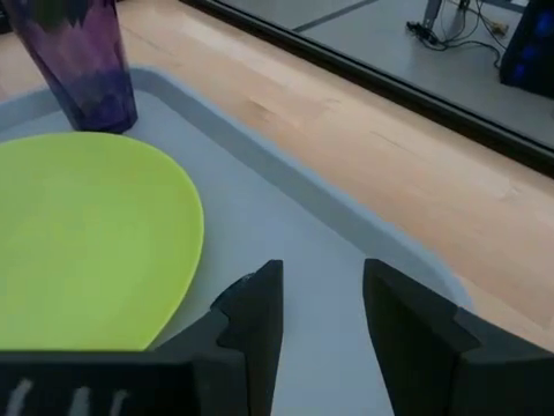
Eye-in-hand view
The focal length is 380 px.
In this photo, of the spot at (119, 339) and the spot at (6, 35), the one closer to the camera is the spot at (119, 339).
The range from the camera to the spot at (296, 223) is 29 cm.
Measured in 3D, the distance from the spot at (6, 35) to the spot at (296, 223) is 50 cm.
